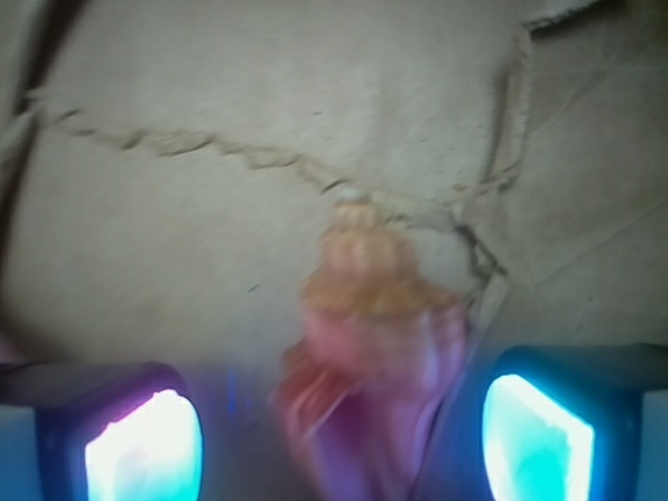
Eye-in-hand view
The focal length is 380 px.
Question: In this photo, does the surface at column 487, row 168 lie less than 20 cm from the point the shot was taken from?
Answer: Yes

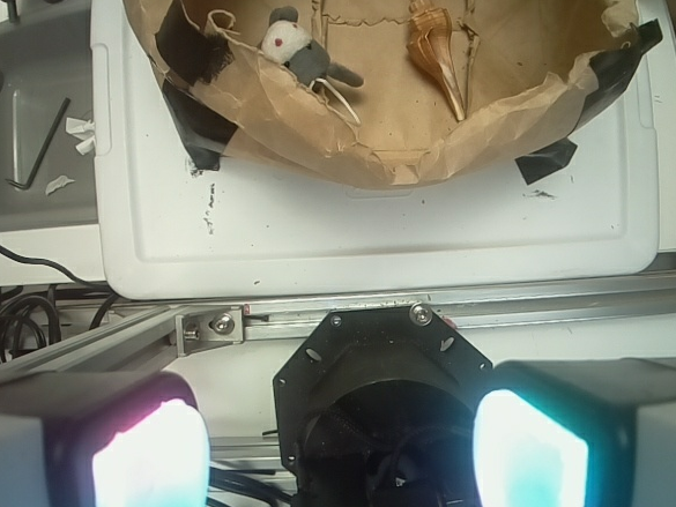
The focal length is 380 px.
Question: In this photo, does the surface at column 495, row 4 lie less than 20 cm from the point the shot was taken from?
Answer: No

